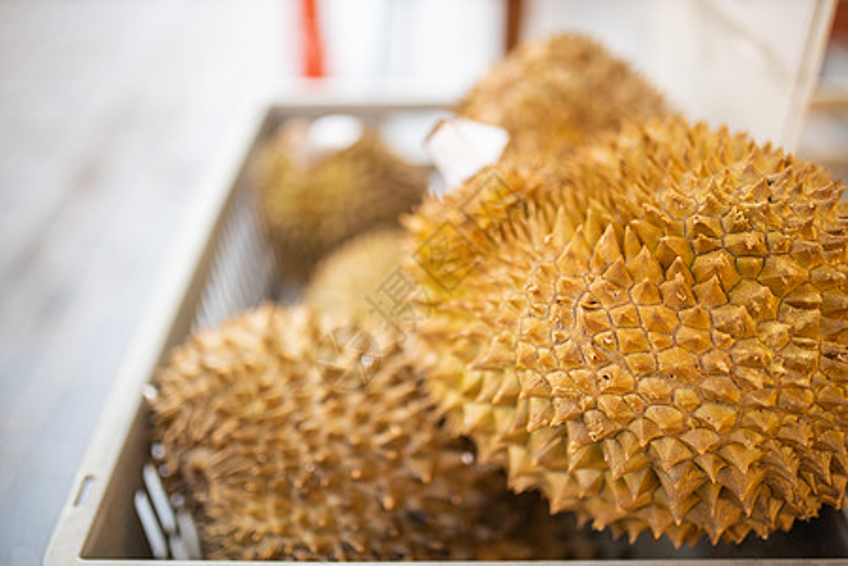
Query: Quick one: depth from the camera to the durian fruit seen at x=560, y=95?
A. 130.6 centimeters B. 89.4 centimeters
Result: B
